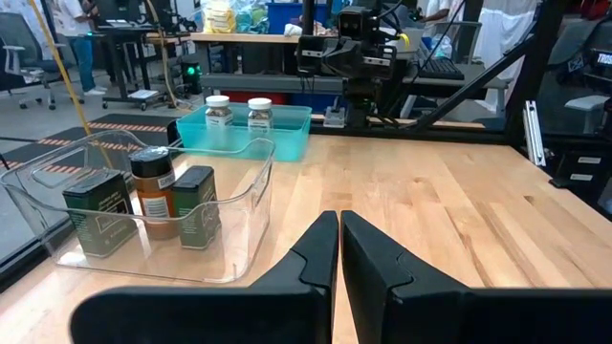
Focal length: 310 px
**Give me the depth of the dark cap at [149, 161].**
I'd estimate 34.4 cm.

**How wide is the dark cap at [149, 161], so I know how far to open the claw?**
Close to 4.3 cm.

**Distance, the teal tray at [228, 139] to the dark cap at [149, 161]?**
~27.2 cm

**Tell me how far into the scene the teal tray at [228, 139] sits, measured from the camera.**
Close to 60.9 cm.

